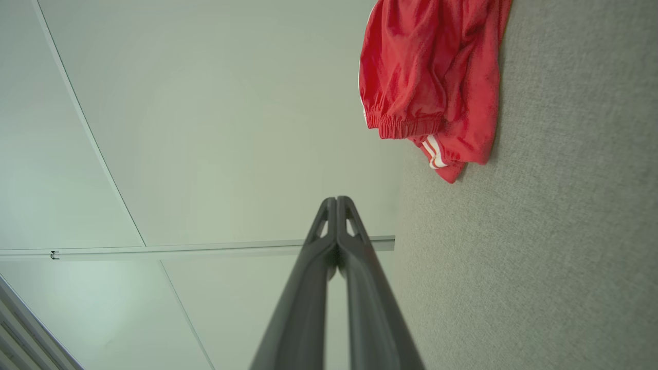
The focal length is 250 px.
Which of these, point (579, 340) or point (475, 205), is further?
point (475, 205)

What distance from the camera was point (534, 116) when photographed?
13.8 centimetres

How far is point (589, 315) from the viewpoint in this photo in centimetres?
12.1

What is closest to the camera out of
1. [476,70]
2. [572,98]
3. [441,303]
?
[572,98]

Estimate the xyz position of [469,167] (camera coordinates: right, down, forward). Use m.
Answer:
(0.110, -0.013, 0.196)

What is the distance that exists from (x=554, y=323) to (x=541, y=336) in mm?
15

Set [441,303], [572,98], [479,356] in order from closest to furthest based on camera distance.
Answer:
[572,98]
[479,356]
[441,303]

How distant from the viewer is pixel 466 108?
17.9 centimetres

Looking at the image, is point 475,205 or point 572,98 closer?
point 572,98

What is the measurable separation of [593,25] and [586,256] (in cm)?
10.8

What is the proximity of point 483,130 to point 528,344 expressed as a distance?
0.143 metres

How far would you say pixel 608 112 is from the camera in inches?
4.08

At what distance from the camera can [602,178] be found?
110mm

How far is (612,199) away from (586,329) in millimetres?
71

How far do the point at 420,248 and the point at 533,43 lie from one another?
0.226 m

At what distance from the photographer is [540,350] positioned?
150 mm

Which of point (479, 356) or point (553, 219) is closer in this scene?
point (553, 219)

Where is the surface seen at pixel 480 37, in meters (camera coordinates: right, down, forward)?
(0.098, -0.095, 0.161)

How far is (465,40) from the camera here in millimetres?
167

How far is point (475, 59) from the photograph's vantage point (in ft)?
0.541

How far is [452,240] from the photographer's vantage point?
0.227 metres

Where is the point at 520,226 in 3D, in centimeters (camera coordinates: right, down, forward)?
(12.0, 2.7, 15.6)

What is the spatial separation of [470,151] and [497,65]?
57 mm
